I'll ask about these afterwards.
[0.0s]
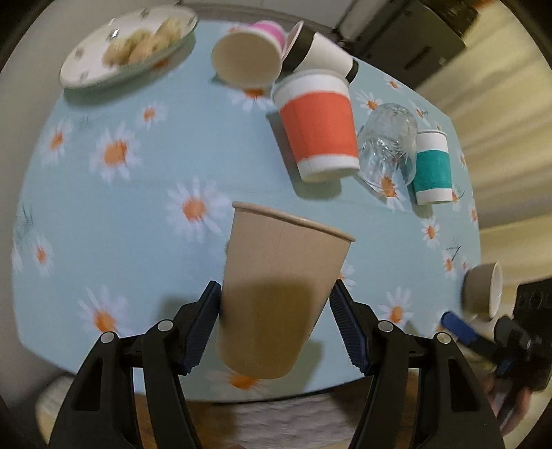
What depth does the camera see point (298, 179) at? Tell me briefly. It's 20cm away.
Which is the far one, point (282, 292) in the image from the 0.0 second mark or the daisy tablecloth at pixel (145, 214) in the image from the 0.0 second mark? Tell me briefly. The daisy tablecloth at pixel (145, 214) in the image from the 0.0 second mark is farther.
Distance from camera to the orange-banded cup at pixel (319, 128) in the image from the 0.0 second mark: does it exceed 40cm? No.
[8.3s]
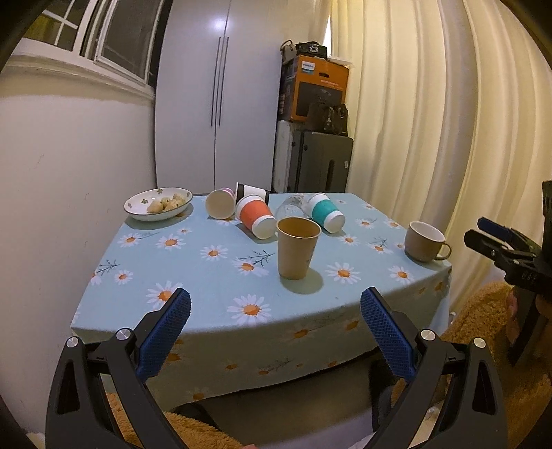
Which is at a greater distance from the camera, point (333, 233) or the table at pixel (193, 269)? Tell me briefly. The farther one is point (333, 233).
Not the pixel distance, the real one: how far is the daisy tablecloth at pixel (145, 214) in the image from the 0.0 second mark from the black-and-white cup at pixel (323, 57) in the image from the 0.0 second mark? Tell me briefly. Around 25cm.
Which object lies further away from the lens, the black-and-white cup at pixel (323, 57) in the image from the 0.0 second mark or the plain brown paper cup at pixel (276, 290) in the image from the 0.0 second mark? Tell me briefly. The black-and-white cup is more distant.
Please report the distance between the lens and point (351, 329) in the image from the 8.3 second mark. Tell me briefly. The depth is 35cm.
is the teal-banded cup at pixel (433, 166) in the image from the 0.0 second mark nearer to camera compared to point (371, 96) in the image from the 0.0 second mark Yes.
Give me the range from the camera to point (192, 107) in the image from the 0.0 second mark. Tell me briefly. Somewhere near 18cm.
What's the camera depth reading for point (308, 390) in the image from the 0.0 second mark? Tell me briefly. Depth: 17cm.
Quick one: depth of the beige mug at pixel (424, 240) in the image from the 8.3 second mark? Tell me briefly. About 39cm from the camera.
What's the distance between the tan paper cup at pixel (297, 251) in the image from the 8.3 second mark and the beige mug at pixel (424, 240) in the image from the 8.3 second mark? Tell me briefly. Estimated: 30cm.
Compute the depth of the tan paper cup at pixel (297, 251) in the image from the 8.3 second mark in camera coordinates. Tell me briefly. Its depth is about 32cm.
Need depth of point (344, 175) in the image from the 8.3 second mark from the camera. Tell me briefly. Point (344, 175) in the image from the 8.3 second mark sits about 148cm away.
